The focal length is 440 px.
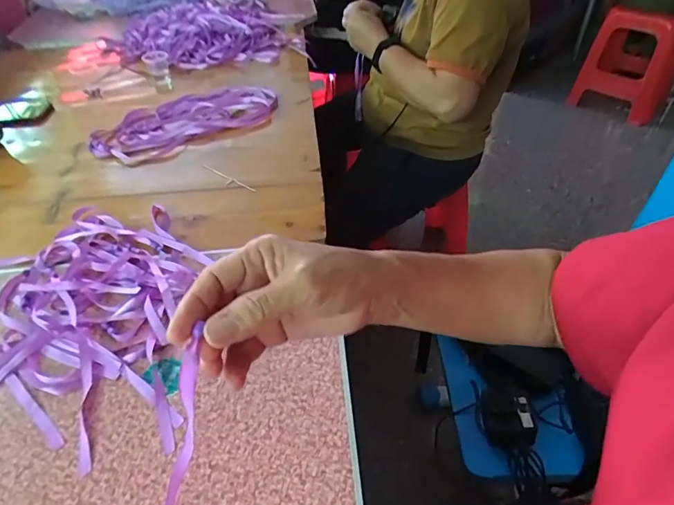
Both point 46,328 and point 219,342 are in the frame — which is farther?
point 46,328

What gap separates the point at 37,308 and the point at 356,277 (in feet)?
1.354

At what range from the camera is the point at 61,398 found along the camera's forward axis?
1.396 feet

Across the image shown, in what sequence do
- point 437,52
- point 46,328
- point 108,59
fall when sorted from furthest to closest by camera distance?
point 108,59 → point 437,52 → point 46,328

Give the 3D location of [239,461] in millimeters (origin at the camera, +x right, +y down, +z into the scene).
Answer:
(-84, 179, 379)

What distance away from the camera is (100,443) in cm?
39.4

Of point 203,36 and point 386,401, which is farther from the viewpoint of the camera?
point 386,401

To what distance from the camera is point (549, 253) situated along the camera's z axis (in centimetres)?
40.7

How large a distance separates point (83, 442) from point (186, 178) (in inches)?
16.12

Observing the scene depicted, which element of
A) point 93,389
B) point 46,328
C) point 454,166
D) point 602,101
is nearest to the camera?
point 93,389

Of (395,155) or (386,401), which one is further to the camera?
(386,401)

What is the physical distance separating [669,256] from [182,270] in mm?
466

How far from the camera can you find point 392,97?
38.98 inches

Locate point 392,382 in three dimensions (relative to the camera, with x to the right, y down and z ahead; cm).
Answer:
(15.3, 35.9, 121.7)

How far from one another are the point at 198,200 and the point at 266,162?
12.7cm

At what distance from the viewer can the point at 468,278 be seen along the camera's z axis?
35.8 cm

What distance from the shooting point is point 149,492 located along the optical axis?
36.3 cm

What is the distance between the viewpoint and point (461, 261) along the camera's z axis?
14.05 inches

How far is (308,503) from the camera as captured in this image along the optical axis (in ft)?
1.157

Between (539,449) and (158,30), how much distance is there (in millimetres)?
1205

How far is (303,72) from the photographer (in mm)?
1052

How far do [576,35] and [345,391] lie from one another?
6.416 ft

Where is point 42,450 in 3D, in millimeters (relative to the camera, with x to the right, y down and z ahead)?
(-261, 176, 391)
